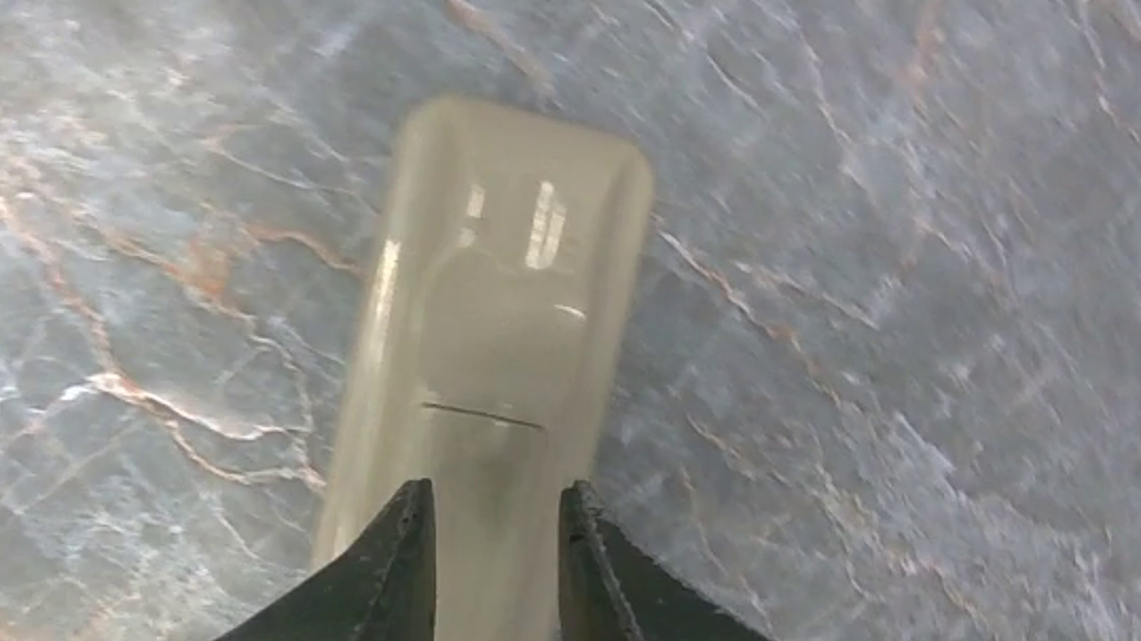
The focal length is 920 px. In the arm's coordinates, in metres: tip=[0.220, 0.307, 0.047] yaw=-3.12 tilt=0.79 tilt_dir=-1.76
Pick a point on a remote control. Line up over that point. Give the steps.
Remote control: at (500, 309)
Going straight down, the gripper lands at: (476, 470)
Offset right in the image ≈ 0.005 m
Offset up in the image ≈ 0.030 m
Image right, in the arm's axes = (cos(yaw), sin(yaw)) = (cos(-3.12), sin(-3.12)) = (-1.000, -0.022)
Image up, in the arm's axes = (-sin(yaw), cos(yaw)) = (0.022, -1.000)
Move = offset right × image right + offset up × image up = 0.005 × (-1.000, -0.022) + 0.030 × (0.022, -1.000) = (-0.004, -0.030) m
Target = tip + move = (0.220, 0.307) + (-0.004, -0.030) = (0.216, 0.277) m
Length of the move = √((-0.004)² + (-0.030)²) = 0.030 m
Lined up to begin with (within 0.02 m)? 0.030 ≥ 0.02, so no
